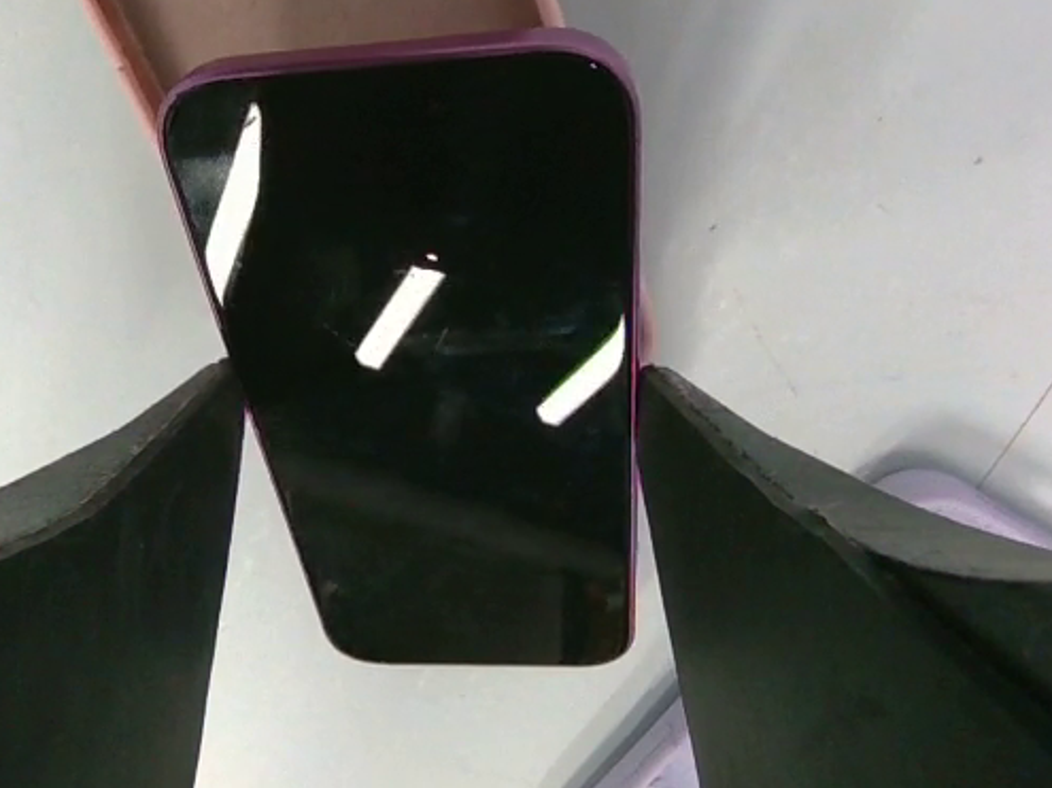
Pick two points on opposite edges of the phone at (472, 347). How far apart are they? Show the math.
Real span ≈ 6.7 cm
Endpoints: (228, 347), (636, 347)
Apparent span = 636 − 228 = 408 px
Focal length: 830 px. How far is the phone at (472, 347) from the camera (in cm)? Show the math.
Depth = focal length × real span / apparent span = 830 × 6.7 / 408 = 13.6 cm
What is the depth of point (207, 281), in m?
0.136
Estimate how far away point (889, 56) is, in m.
0.153
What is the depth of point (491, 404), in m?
0.140
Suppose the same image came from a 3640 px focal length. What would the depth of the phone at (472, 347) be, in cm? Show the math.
Depth = focal length × real span / apparent span = 3640 × 6.7 / 408 = 59.8 cm
